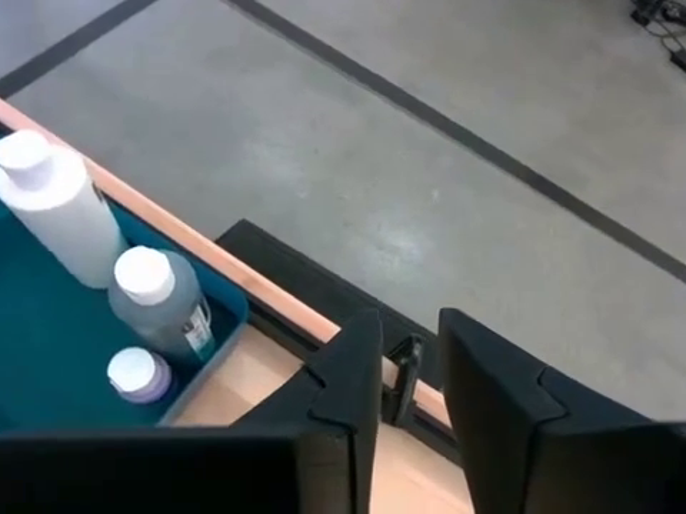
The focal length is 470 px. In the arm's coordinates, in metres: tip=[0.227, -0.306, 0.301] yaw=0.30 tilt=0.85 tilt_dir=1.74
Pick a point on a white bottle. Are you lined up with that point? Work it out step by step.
White bottle: pixel (56, 207)
Spot straight below the gripper: (331, 449)
Error right in the image: about -0.185 m
Error up in the image: about 0.120 m
Image right, in the arm's axes = (cos(yaw), sin(yaw)) = (cos(0.30), sin(0.30)) = (0.955, 0.296)
Image up, in the arm's axes = (-sin(yaw), cos(yaw)) = (-0.296, 0.955)
Move = error right * image right + error up * image up = -0.185 * (0.955, 0.296) + 0.120 * (-0.296, 0.955) = (-0.212, 0.060) m
Target = tip + move = (0.227, -0.306) + (-0.212, 0.060) = (0.015, -0.246) m
Distance to move = sqrt((-0.212)^2 + 0.060^2) = 0.220 m
Lined up (within 0.02 m)? 0.220 >= 0.02, so no
